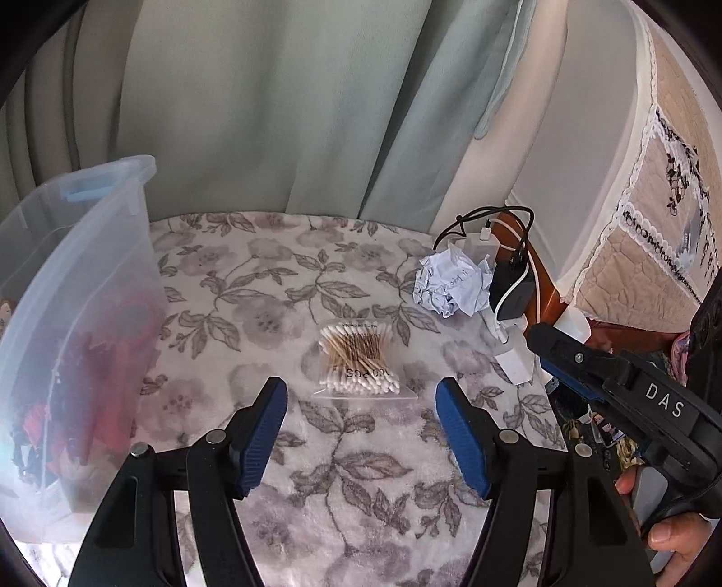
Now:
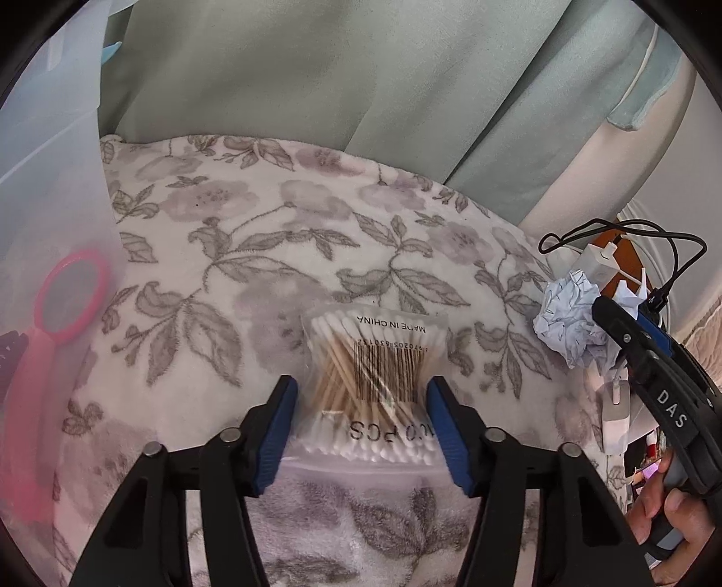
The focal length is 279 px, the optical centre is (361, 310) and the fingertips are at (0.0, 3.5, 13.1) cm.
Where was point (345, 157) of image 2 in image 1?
[286, 216]
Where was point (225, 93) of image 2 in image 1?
[201, 185]
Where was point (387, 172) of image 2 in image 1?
[315, 220]
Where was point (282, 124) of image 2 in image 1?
[242, 199]
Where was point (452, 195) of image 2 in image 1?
[364, 224]
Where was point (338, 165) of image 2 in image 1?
[282, 223]
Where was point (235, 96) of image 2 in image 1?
[208, 186]
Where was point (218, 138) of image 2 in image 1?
[201, 215]
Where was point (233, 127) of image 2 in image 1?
[210, 206]
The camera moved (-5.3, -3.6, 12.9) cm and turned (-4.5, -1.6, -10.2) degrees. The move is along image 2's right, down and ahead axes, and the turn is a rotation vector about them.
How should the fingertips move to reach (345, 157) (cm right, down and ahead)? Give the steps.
Same point in image 1: (286, 216)
Lens distortion: too large to triangulate
Depth by eye ≈ 23.0 cm
Right of the camera ≈ -1.4 cm
Down from the camera ≈ -14.2 cm
From the fingertips = (right, down, depth) − fingertips = (-1.4, -14.2, 23.0) − (0.0, 3.5, 13.1) = (-1.4, -17.7, 9.9) cm
Would closing now pinch that exact spot? no
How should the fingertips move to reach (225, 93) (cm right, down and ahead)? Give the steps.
Same point in image 1: (201, 185)
Lens distortion: too large to triangulate
Depth by eye ≈ 17.3 cm
Right of the camera ≈ -12.4 cm
Down from the camera ≈ -19.8 cm
From the fingertips = (right, down, depth) − fingertips = (-12.4, -19.8, 17.3) − (0.0, 3.5, 13.1) = (-12.4, -23.3, 4.2) cm
Would closing now pinch that exact spot? no
